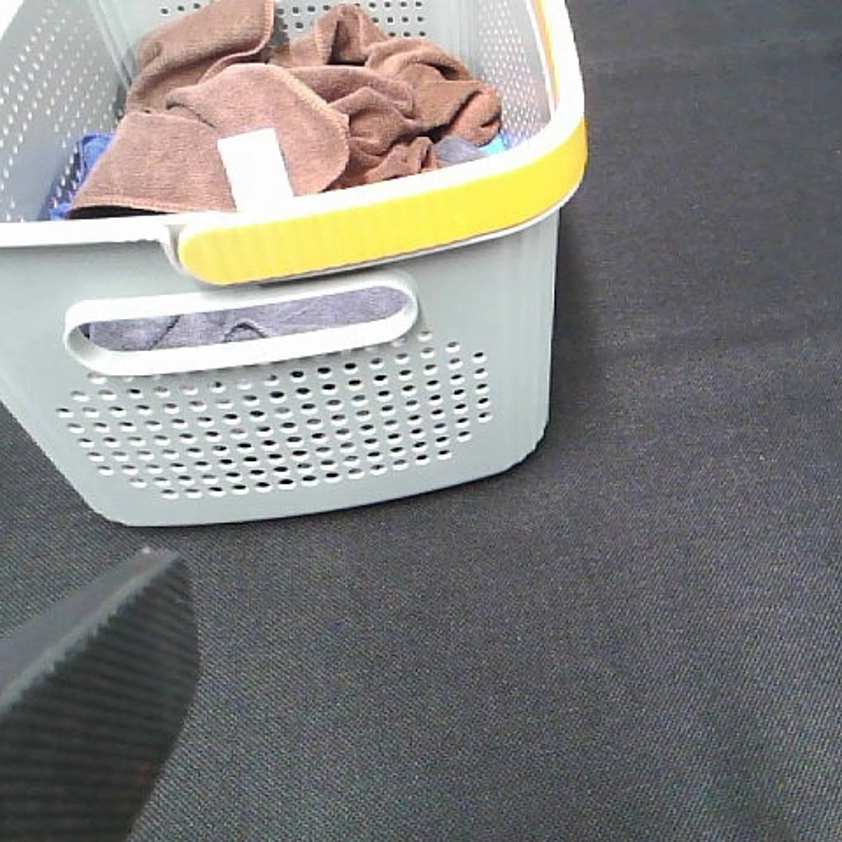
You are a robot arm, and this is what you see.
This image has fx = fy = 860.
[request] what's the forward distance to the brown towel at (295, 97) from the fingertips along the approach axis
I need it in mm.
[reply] 355 millimeters.
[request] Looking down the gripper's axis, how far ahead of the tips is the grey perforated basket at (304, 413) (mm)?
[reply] 231 millimeters.
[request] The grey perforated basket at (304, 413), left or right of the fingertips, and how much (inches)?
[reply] Left by 3.5 inches.
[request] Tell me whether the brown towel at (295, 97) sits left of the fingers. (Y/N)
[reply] Y.
